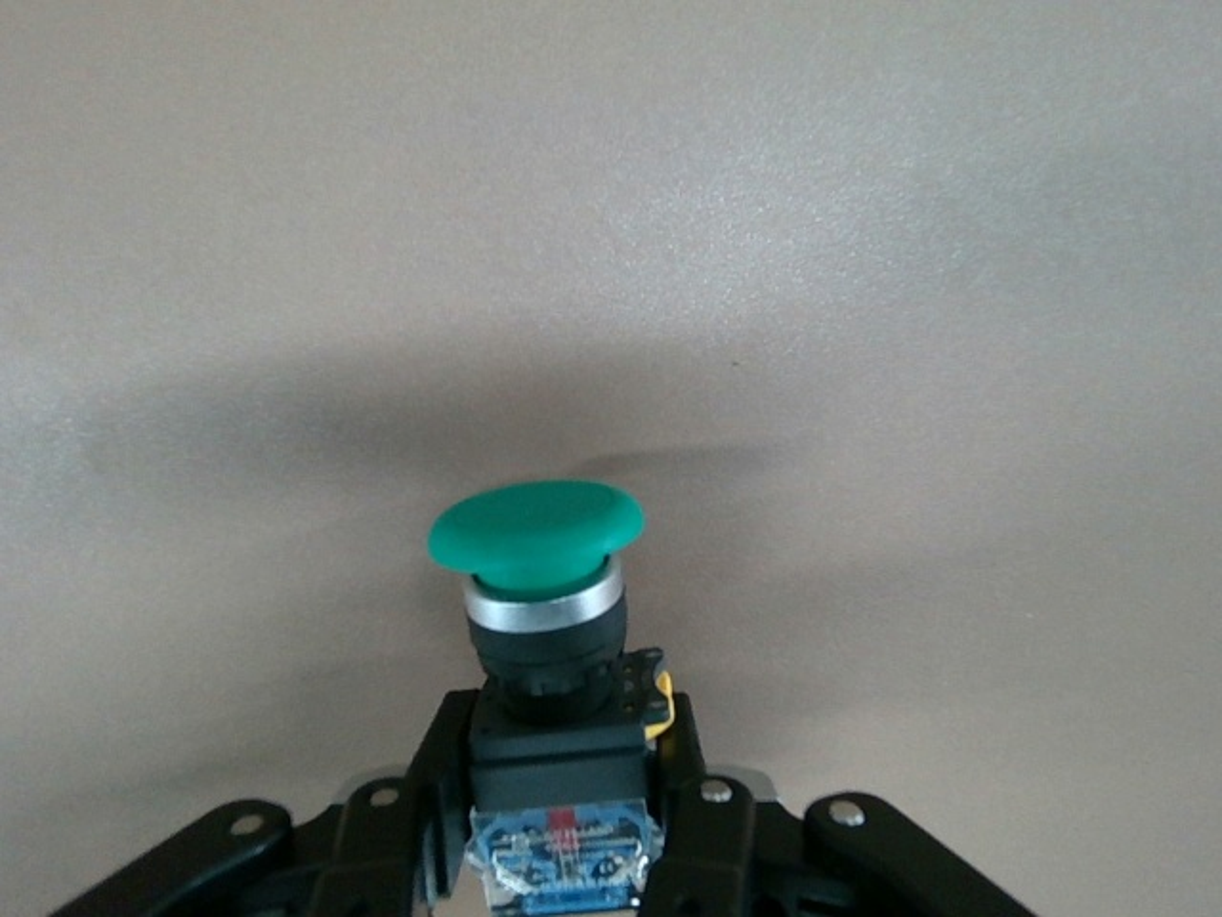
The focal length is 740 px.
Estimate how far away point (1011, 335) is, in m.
0.161
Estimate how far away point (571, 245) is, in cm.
15.8
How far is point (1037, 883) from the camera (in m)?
0.187
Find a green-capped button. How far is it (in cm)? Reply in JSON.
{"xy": [531, 539], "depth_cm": 13.3}
